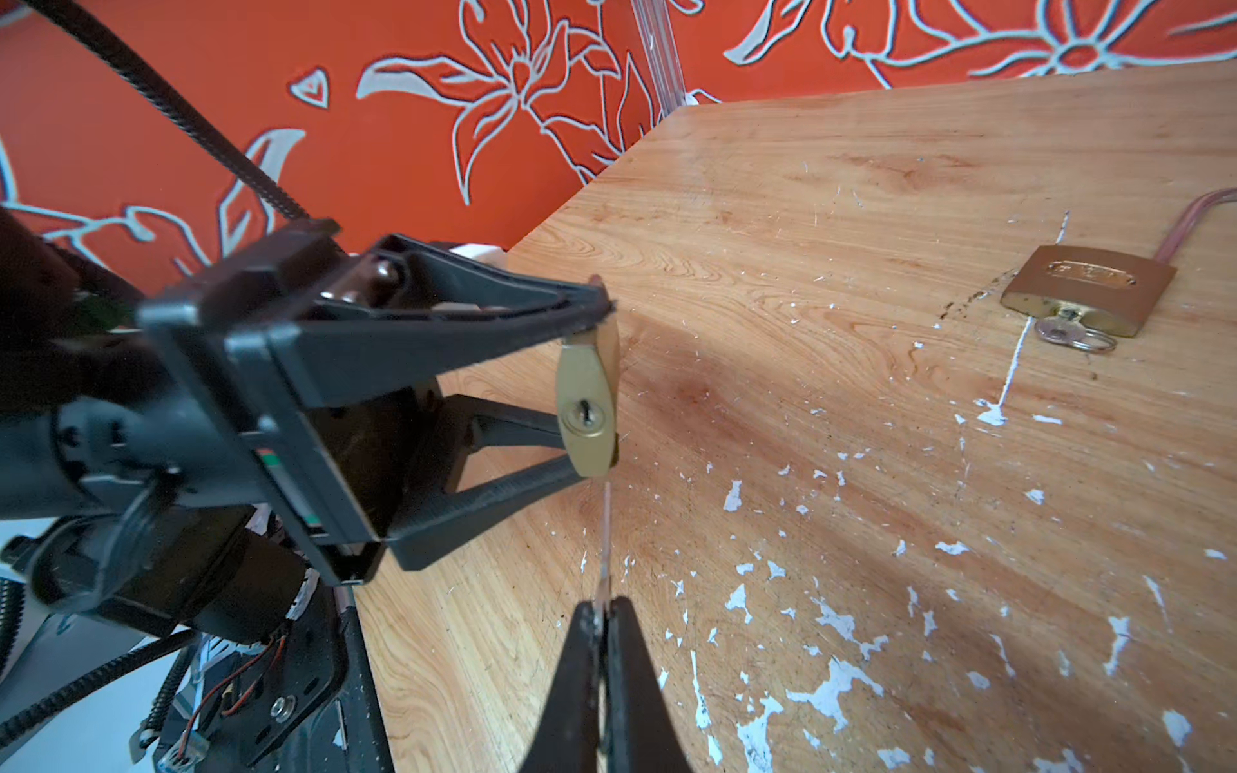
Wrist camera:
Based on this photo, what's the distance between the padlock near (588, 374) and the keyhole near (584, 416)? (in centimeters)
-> 1.4 cm
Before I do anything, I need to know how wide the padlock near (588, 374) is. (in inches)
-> 0.7 in
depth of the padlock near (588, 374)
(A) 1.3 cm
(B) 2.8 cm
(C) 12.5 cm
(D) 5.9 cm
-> (C) 12.5 cm
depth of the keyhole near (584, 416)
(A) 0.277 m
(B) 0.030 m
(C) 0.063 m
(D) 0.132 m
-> (D) 0.132 m
